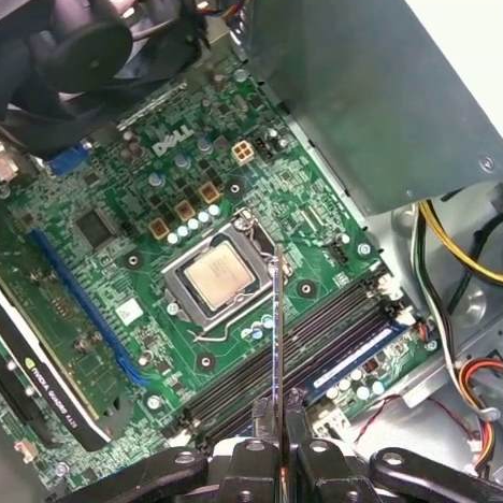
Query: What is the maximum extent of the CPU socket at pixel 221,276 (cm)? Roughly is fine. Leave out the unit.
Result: 7
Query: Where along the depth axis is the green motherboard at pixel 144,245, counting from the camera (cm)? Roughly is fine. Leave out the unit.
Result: 26
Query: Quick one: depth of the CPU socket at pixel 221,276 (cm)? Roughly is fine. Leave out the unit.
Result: 25
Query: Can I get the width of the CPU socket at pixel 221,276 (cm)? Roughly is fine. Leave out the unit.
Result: 5
